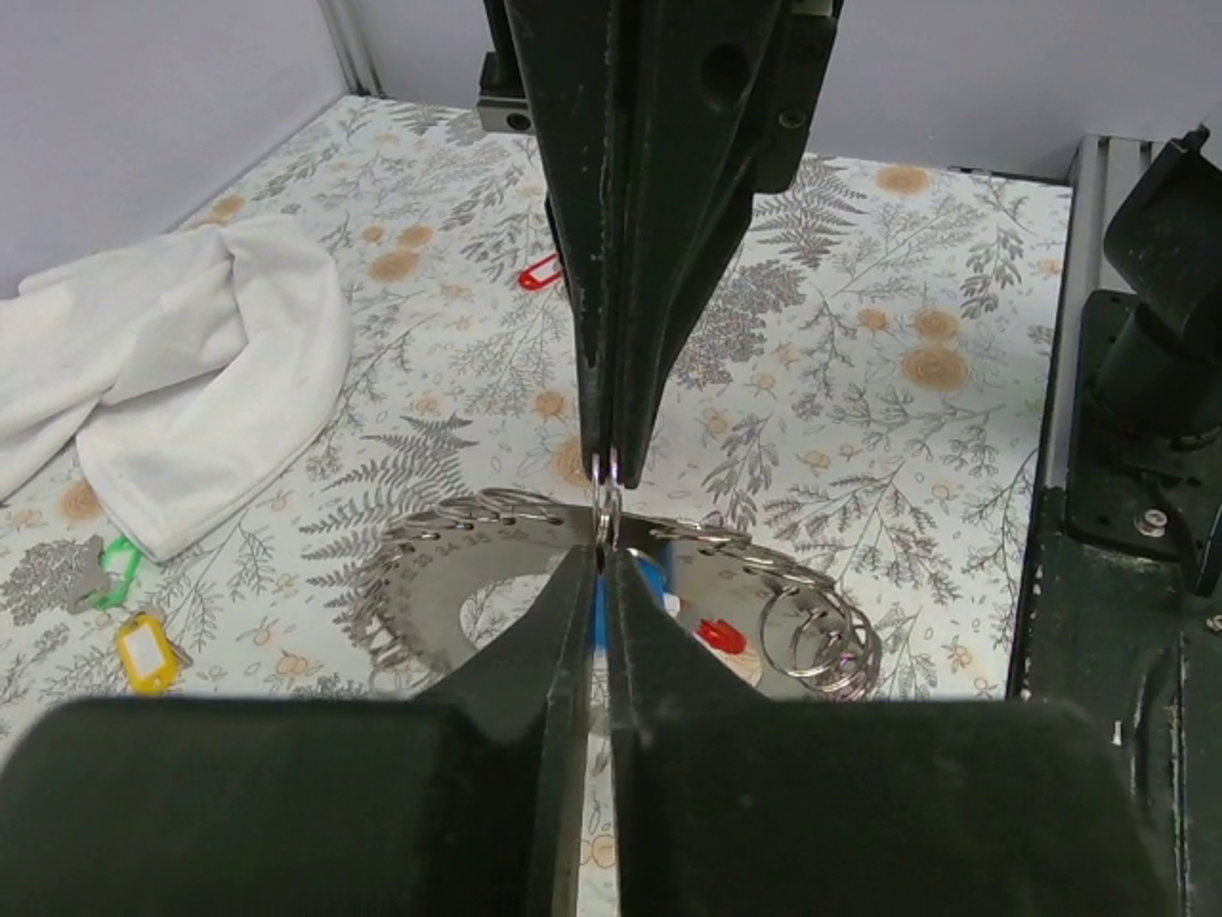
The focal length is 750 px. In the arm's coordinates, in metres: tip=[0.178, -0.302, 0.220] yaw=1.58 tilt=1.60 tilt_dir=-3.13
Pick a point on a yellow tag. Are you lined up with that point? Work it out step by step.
Yellow tag: at (149, 663)
Where the gripper would land if lowered vertically: (649, 845)
Gap right in the picture ≈ -0.254 m
Gap up in the picture ≈ 0.090 m
Picture right, in the arm's axes = (cos(yaw), sin(yaw)) = (cos(1.58), sin(1.58)) = (-0.009, 1.000)
Picture up, in the arm's axes = (-sin(yaw), cos(yaw)) = (-1.000, -0.009)
Move = gap right × picture right + gap up × picture up = -0.254 × (-0.009, 1.000) + 0.090 × (-1.000, -0.009) = (-0.088, -0.255) m
Goal = tip + move = (0.178, -0.302) + (-0.088, -0.255) = (0.090, -0.557) m
Distance to move = √((-0.088)² + (-0.255)²) = 0.270 m
Lined up (within 0.02 m)? 0.270 ≥ 0.02, so no
